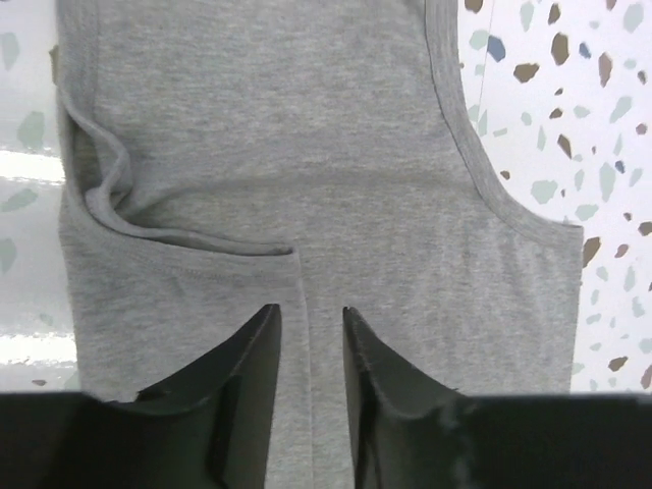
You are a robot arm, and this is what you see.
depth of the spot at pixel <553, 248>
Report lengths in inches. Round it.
11in
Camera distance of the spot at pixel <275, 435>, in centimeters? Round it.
10cm
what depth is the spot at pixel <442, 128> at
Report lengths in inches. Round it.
9in
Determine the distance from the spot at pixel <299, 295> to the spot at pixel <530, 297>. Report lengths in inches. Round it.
6in
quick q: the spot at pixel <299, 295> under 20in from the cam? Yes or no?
yes
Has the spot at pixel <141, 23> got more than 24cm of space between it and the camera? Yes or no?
no
